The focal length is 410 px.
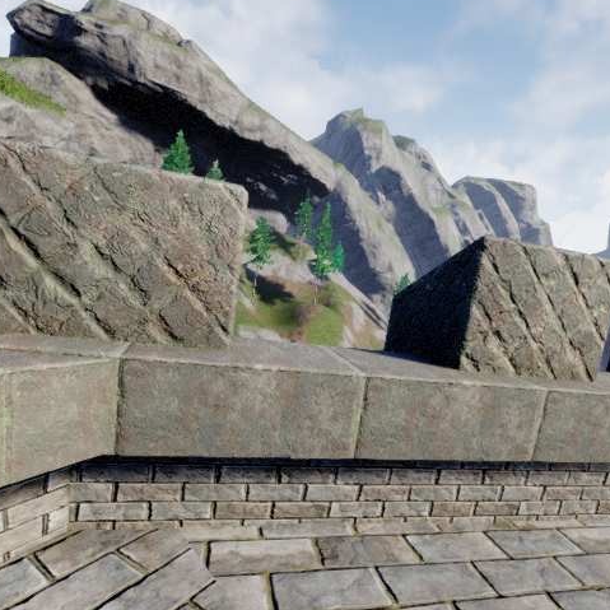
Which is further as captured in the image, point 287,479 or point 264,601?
point 287,479

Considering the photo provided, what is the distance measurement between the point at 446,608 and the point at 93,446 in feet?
6.49

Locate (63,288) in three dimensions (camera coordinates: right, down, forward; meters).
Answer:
(-1.32, -0.08, 2.28)

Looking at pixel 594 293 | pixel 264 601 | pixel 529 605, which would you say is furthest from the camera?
pixel 594 293

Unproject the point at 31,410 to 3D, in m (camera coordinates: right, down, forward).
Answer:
(-1.17, 0.46, 1.72)

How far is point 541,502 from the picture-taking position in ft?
9.59

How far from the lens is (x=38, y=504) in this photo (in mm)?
2038

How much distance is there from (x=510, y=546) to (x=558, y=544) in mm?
405

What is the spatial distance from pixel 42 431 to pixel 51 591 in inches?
29.5

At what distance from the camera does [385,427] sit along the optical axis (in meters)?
2.44

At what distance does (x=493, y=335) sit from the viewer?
299 cm

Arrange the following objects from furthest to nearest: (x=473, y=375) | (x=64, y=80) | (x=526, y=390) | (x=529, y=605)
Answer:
(x=64, y=80) > (x=473, y=375) > (x=526, y=390) > (x=529, y=605)

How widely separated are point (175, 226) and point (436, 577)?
2482mm

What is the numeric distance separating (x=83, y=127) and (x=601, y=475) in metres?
76.6

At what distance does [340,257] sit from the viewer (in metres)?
80.3

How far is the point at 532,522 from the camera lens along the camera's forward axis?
290 centimetres

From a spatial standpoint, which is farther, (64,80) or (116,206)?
(64,80)

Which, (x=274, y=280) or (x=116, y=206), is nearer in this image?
(x=116, y=206)

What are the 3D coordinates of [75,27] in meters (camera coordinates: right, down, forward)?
(-32.61, -39.03, 63.18)

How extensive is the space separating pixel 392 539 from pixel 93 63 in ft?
258

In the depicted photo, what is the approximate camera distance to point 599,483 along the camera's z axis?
303cm

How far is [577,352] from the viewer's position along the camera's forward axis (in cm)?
319

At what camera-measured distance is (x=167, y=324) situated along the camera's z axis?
242 cm
